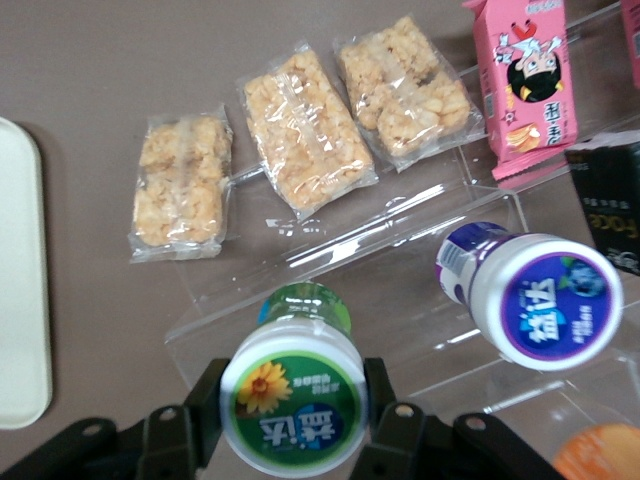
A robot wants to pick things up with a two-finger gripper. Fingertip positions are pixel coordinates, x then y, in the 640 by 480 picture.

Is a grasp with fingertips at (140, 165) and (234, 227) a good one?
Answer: No

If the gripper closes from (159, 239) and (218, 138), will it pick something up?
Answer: No

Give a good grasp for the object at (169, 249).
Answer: [[133, 193], [242, 200]]

